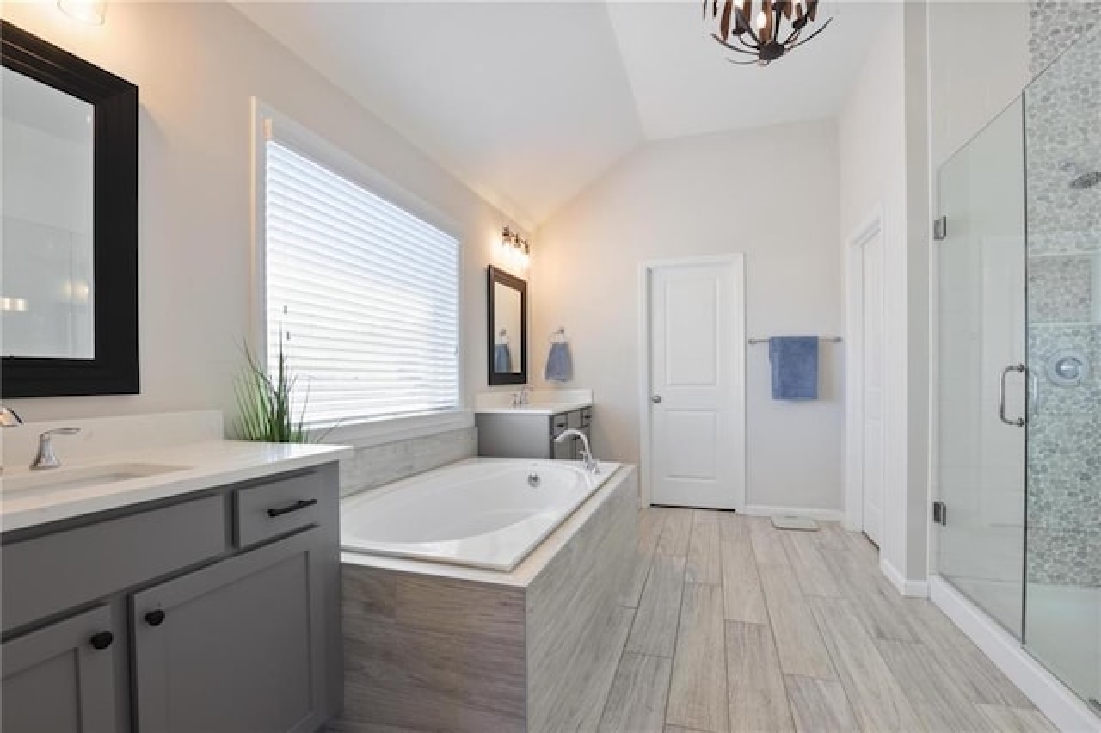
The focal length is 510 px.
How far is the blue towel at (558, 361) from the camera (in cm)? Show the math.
Opposite edges: (559, 341), (559, 382)
Real size ≈ 33.3 cm
Apparent size = 382 - 341 = 41 px
Distance = focal length · real size / apparent size = 510 · 33.3 / 41 = 414.2 cm
